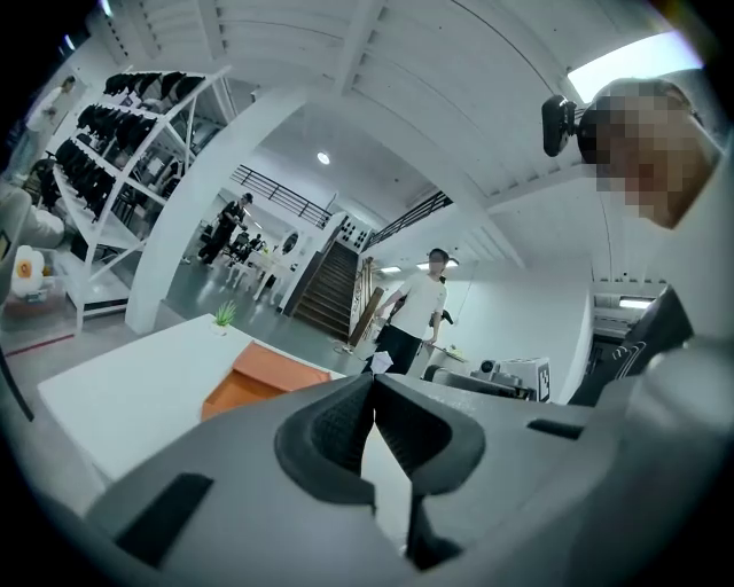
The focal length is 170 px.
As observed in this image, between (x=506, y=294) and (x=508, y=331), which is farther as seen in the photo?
(x=506, y=294)

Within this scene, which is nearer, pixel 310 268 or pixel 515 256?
pixel 515 256

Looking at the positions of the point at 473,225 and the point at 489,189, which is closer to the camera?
the point at 489,189

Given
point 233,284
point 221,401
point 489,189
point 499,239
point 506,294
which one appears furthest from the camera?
point 233,284

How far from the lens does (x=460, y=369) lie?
7.529 feet

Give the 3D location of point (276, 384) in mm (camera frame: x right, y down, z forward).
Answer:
(-195, 199, 317)

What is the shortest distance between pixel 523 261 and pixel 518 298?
54.8cm

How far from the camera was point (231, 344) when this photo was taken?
1.462 feet

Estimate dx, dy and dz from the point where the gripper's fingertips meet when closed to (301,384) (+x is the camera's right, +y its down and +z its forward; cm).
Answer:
(-16.8, 16.8, 25.6)

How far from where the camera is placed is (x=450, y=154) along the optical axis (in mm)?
1438

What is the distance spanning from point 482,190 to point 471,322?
6.595 feet

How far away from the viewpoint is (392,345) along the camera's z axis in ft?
4.92

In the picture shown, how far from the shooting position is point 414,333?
58.92 inches

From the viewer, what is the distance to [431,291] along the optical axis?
1.56 metres

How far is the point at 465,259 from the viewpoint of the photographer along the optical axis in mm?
3260

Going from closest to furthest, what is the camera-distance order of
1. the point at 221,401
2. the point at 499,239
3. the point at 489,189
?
the point at 221,401 < the point at 489,189 < the point at 499,239

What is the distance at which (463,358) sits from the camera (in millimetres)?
2386

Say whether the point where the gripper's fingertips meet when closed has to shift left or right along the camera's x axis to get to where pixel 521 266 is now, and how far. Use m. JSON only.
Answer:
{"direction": "right", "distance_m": 2.310}

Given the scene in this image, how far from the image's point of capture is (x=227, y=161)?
3.099 feet

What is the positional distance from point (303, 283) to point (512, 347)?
11.059ft

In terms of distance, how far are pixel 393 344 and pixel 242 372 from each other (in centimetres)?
134.1

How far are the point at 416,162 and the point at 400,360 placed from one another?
6.440 ft

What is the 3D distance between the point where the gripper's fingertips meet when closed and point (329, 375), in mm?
431

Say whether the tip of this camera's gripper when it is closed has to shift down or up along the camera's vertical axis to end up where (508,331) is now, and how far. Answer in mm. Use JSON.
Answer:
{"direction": "down", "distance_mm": 516}

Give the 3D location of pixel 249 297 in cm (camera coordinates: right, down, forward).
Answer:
(-198.5, 10.1, 255.3)

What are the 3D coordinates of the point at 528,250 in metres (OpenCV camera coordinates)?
(2.361, -0.609, 1.995)

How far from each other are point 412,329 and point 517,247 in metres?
2.01
